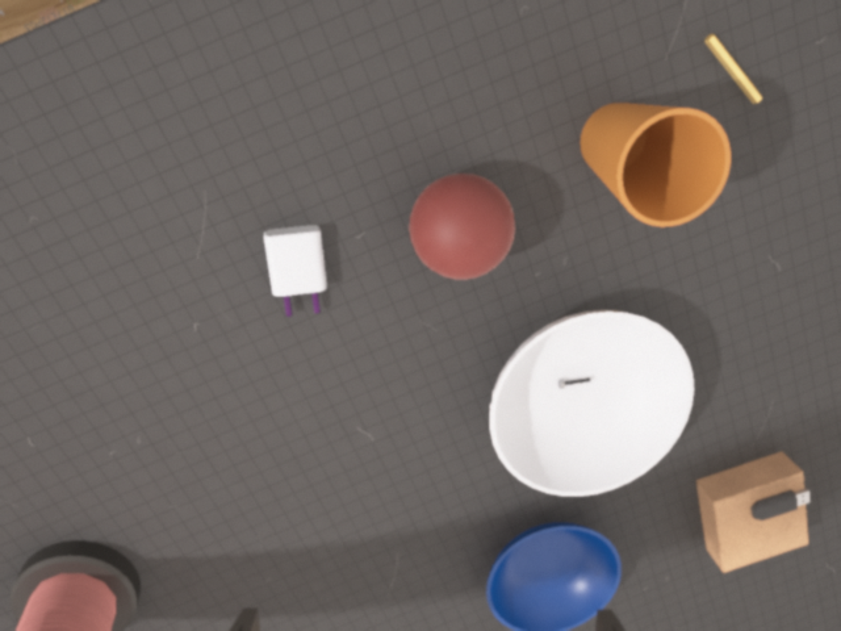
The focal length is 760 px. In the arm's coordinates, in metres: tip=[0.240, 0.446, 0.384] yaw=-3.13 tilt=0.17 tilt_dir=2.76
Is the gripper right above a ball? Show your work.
Ball: at (461, 226)
Going straight down, the gripper lands at: (335, 173)
Error right in the image ≈ 0.071 m
Error up in the image ≈ -0.020 m
Image right, in the arm's axes = (cos(yaw), sin(yaw)) = (cos(-3.13), sin(-3.13)) = (-1.000, -0.012)
Image up, in the arm's axes = (-sin(yaw), cos(yaw)) = (0.012, -1.000)
Move = error right × image right + error up × image up = 0.071 × (-1.000, -0.012) + (-0.020) × (0.012, -1.000) = (-0.071, 0.019) m
New position = tip + move = (0.240, 0.446) + (-0.071, 0.019) = (0.169, 0.465) m
Distance to move = √((-0.071)² + 0.019²) = 0.073 m
Lined up (within 0.02 m)? 0.073 ≥ 0.02, so no
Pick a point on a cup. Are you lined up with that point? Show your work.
Cup: at (657, 159)
Going straight down, the gripper lands at: (335, 173)
Error right in the image ≈ 0.208 m
Error up in the image ≈ 0.006 m
Image right, in the arm's axes = (cos(yaw), sin(yaw)) = (cos(-3.13), sin(-3.13)) = (-1.000, -0.012)
Image up, in the arm's axes = (-sin(yaw), cos(yaw)) = (0.012, -1.000)
Move = error right × image right + error up × image up = 0.208 × (-1.000, -0.012) + 0.006 × (0.012, -1.000) = (-0.208, -0.008) m
New position = tip + move = (0.240, 0.446) + (-0.208, -0.008) = (0.032, 0.438) m
Distance to move = √((-0.208)² + (-0.008)²) = 0.208 m
Lined up (within 0.02 m)? 0.208 ≥ 0.02, so no
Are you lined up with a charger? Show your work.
Charger: at (296, 263)
Going straight down, the gripper lands at: (335, 173)
Error right in the image ≈ -0.029 m
Error up in the image ≈ -0.055 m
Image right, in the arm's axes = (cos(yaw), sin(yaw)) = (cos(-3.13), sin(-3.13)) = (-1.000, -0.012)
Image up, in the arm's axes = (-sin(yaw), cos(yaw)) = (0.012, -1.000)
Move = error right × image right + error up × image up = -0.029 × (-1.000, -0.012) + (-0.055) × (0.012, -1.000) = (0.028, 0.055) m
New position = tip + move = (0.240, 0.446) + (0.028, 0.055) = (0.268, 0.501) m
Distance to move = √(0.028² + 0.055²) = 0.062 m
Lined up (within 0.02 m)? 0.062 ≥ 0.02, so no
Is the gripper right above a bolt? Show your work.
Bolt: at (572, 381)
Going straight down, the gripper lands at: (335, 173)
Error right in the image ≈ 0.169 m
Error up in the image ≈ -0.164 m
Image right, in the arm's axes = (cos(yaw), sin(yaw)) = (cos(-3.13), sin(-3.13)) = (-1.000, -0.012)
Image up, in the arm's axes = (-sin(yaw), cos(yaw)) = (0.012, -1.000)
Move = error right × image right + error up × image up = 0.169 × (-1.000, -0.012) + (-0.164) × (0.012, -1.000) = (-0.171, 0.162) m
New position = tip + move = (0.240, 0.446) + (-0.171, 0.162) = (0.069, 0.608) m
Distance to move = √((-0.171)² + 0.162²) = 0.236 m
Lined up (within 0.02 m)? 0.236 ≥ 0.02, so no
